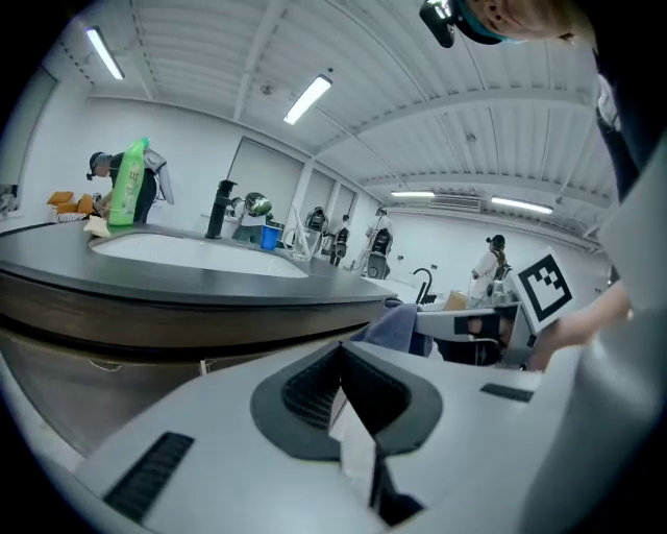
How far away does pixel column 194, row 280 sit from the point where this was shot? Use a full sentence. Pixel column 194, row 280 has a depth from the camera of 0.14 m.
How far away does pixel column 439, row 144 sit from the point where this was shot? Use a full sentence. Pixel column 439, row 144 has a depth from the camera of 1.89 m.
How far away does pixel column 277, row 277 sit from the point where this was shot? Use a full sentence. Pixel column 277, row 277 has a depth from the camera of 0.24 m.
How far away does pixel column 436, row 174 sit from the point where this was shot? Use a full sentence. Pixel column 436, row 174 has a depth from the camera of 2.66 m.
